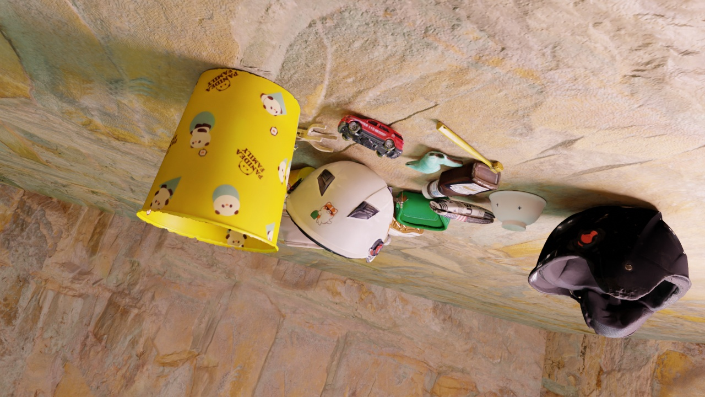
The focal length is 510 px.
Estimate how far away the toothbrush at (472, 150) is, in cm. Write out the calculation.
Opposite edges: (436, 123), (502, 171)
True size across the view ≈ 13.9 cm
Size in the image = √((502 - 436)² + (171 - 123)²) = 82 px
Distance from the camera = focal length · true size / size in the image = 510 · 13.9 / 82 = 86.5 cm
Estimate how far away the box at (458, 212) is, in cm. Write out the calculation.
Opposite edges: (429, 204), (494, 218)
True size across the view ≈ 14.6 cm
Size in the image = √((494 - 429)² + (218 - 204)²) = 66 px
Distance from the camera = focal length · true size / size in the image = 510 · 14.6 / 66 = 112.8 cm
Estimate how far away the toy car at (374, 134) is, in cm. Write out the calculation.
Opposite edges: (339, 120), (402, 151)
True size across the view ≈ 12.0 cm
Size in the image = √((402 - 339)² + (151 - 120)²) = 70 px
Distance from the camera = focal length · true size / size in the image = 510 · 12.0 / 70 = 87.4 cm
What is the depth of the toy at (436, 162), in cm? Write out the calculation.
Opposite edges: (405, 164), (462, 165)
True size across the view ≈ 10.7 cm
Size in the image = √((462 - 405)² + (165 - 164)²) = 57 px
Distance from the camera = focal length · true size / size in the image = 510 · 10.7 / 57 = 95.7 cm
